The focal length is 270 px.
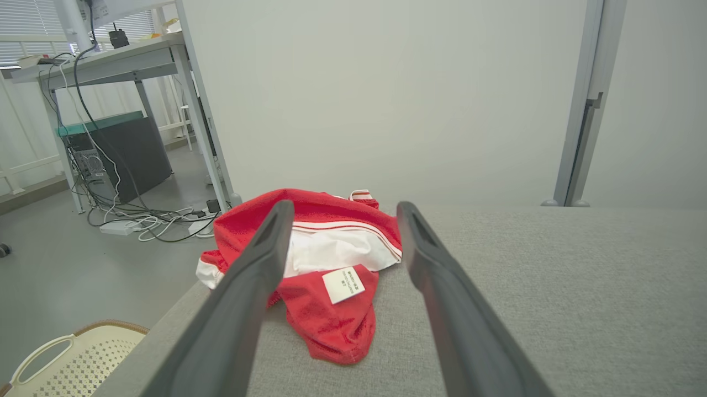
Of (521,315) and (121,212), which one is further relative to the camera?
(121,212)

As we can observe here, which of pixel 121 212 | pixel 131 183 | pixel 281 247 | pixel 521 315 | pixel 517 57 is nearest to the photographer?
pixel 281 247

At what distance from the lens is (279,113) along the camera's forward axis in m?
0.778

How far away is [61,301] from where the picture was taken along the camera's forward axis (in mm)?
893

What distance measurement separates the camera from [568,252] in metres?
0.306

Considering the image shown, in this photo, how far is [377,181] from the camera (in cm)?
78.8

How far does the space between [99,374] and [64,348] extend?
0.095 metres

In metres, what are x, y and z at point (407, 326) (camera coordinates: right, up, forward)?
(0.048, -0.123, 0.245)

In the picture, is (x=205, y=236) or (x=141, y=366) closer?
(x=141, y=366)

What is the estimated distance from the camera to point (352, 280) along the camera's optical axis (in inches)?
9.50

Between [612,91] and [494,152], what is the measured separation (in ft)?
0.861

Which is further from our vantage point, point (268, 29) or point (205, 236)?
point (205, 236)

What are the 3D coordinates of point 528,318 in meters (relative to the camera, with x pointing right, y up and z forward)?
(0.152, -0.113, 0.234)

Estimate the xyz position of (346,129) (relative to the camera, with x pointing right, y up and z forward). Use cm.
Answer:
(-2.2, 17.1, 74.7)

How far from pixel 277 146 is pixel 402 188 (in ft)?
1.311

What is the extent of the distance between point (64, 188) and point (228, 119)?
2.220 metres

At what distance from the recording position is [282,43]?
27.38 inches

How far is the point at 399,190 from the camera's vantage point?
0.781m

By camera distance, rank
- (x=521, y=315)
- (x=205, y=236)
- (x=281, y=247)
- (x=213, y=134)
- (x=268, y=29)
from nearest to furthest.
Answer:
(x=281, y=247) → (x=521, y=315) → (x=268, y=29) → (x=213, y=134) → (x=205, y=236)

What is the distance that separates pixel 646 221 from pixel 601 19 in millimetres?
436

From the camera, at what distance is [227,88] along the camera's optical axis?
2.585 feet

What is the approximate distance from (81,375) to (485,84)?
3.623 ft

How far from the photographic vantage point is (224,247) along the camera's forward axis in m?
0.265
